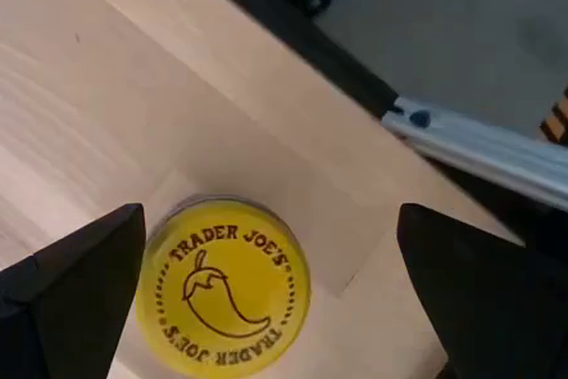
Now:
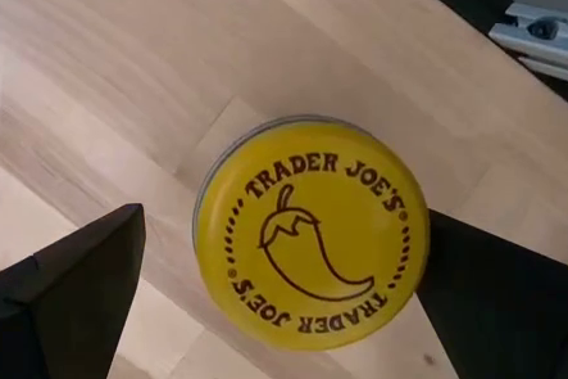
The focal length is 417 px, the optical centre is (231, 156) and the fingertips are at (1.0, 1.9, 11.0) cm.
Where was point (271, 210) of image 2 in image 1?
[190, 270]
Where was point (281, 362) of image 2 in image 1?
out of view
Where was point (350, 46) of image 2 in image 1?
[271, 128]
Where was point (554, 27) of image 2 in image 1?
[428, 118]
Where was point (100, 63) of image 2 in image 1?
[53, 137]
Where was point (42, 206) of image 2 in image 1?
out of view
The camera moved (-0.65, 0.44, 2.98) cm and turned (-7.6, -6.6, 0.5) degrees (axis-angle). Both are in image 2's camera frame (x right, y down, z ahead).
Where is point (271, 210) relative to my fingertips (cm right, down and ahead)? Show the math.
Same point in image 1: (190, 270)
Lens distortion: small
Without the rotation = (190, 270) rotated by (7.6, 6.6, -0.5) degrees = (239, 212)
Disparity in x = 239 − 271 = -32 px
Pixels from centre = 239 − 231 = 8 px
Depth = (focal length × move right − pixels from centre × move ahead) ÷ disparity = (417 × (-0.65) − 8 × 2.98) ÷ (-32) = (-271.05 − 23.84) ÷ (-32) = -294.89 ÷ (-32) = 9.2 cm
Right of the camera = (x − centre x) × depth ÷ focal length = (271 − 231) × 9.2 ÷ 417 = 0.9 cm
Down from the camera = (y − centre y) × depth ÷ focal length = (210 − 156) × 9.2 ÷ 417 = 1.2 cm
Offset = (right, down, depth) − fingertips = (0.9, 1.2, 9.2) − (1.0, 1.9, 11.0) = (-0.1, -0.7, -1.8) cm
Between the fingers? maybe
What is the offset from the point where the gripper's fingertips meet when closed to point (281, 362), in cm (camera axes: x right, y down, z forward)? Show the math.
Same point in image 1: out of view, so can't triangulate
Depth by eye ≈ 19.2 cm
Right of the camera = (x − centre x) × depth ÷ focal length = (281 − 231) × 19.2 ÷ 417 = 2.3 cm
Down from the camera = (y − centre y) × depth ÷ focal length = (362 − 156) × 19.2 ÷ 417 = 9.5 cm
Offset = (right, down, depth) − fingertips = (2.3, 9.5, 19.2) − (1.0, 1.9, 11.0) = (1.3, 7.6, 8.2) cm
Between the fingers? no
